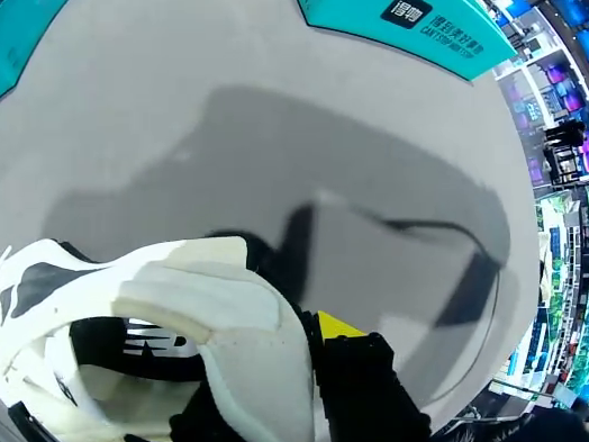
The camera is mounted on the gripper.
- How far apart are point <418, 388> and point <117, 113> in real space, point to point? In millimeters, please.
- Somewhere around 433 millimeters.
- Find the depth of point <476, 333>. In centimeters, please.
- That's 24.9 centimeters.
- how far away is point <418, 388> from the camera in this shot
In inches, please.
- Approximately 8.2 inches.
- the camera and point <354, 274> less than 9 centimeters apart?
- Nope
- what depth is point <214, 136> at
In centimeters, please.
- Looks like 17.5 centimeters.
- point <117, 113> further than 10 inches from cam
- Nope
